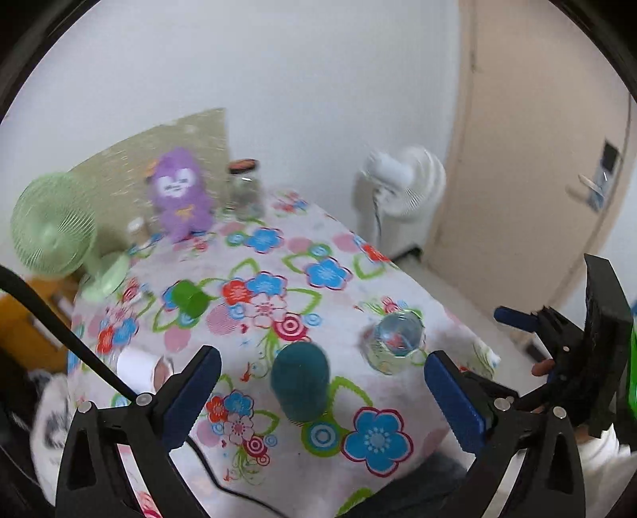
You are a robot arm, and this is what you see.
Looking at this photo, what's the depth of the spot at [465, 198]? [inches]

The camera is 42.1 in from the spot at [465, 198].

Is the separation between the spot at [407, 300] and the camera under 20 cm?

no

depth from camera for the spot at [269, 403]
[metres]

Estimated at 0.281 m.

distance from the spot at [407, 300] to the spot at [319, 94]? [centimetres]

It's about 64.5 cm.

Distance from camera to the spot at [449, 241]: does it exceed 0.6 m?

yes

